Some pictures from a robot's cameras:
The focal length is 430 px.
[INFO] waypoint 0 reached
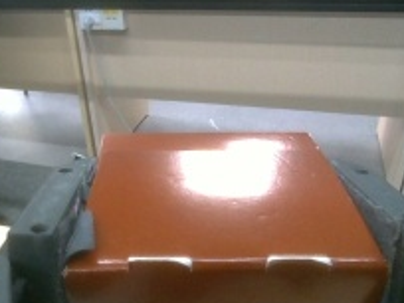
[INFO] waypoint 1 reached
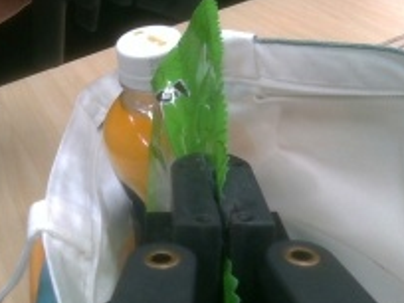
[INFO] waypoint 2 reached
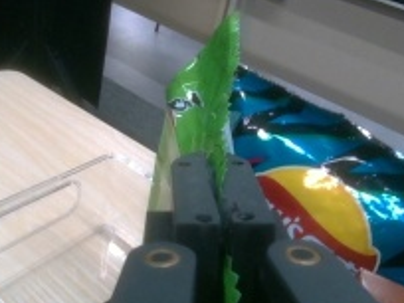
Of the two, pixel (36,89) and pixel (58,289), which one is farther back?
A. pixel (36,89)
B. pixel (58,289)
A

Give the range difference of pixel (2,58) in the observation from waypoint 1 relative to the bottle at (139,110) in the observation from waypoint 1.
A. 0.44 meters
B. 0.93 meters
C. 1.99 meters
B

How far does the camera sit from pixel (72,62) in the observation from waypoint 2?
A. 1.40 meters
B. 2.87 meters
A

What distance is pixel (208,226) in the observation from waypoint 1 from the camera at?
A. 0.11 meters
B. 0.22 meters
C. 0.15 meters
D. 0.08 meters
D

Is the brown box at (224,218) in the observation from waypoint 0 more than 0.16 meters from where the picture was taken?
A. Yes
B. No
B

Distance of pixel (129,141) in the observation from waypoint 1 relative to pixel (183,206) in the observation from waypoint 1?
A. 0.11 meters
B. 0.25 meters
A

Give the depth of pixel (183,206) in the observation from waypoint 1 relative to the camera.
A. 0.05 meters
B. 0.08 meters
B

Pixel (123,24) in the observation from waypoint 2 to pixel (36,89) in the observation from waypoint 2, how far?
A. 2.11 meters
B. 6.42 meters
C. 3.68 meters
A

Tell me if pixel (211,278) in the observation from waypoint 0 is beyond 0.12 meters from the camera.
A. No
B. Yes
A

